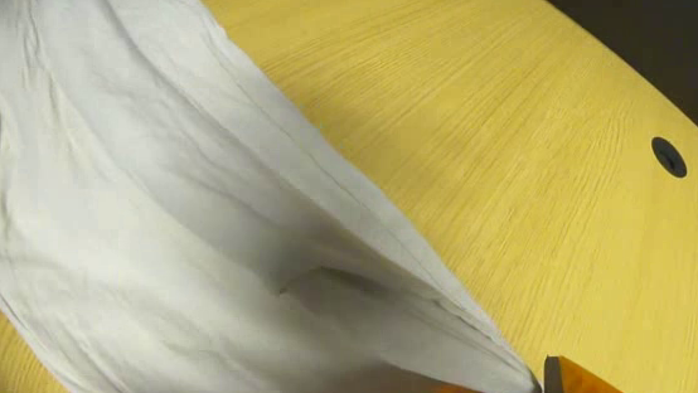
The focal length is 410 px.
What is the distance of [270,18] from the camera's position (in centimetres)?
29.4

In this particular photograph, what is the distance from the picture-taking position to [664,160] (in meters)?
0.30

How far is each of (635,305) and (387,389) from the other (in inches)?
7.25

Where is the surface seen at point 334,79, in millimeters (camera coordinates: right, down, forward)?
(-14, -87, 268)

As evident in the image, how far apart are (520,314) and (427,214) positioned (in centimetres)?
8.1

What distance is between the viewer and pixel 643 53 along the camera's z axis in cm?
35.8

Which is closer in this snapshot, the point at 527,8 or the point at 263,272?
the point at 263,272

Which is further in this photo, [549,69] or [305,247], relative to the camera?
[549,69]

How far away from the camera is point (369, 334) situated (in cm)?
15.2

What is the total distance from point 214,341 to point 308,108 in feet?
0.52

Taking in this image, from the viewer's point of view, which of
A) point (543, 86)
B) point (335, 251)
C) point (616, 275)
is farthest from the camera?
point (543, 86)

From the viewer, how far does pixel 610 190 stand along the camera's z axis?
0.26 metres

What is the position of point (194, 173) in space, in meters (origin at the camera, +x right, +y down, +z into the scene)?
(-0.076, -0.011, 0.183)

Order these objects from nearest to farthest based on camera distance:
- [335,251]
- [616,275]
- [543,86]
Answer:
[335,251] < [616,275] < [543,86]

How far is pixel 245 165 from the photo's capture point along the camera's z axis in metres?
0.18

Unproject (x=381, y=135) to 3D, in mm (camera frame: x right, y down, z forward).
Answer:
(19, -42, 248)

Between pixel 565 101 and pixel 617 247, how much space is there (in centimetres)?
16.2

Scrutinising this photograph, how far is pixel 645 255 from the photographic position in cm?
23.2

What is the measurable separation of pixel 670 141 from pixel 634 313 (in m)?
0.26

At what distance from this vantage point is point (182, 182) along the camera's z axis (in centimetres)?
18.3

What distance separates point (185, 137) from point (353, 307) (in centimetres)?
11.9

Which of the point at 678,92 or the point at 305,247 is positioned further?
the point at 678,92

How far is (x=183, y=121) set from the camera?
189 millimetres
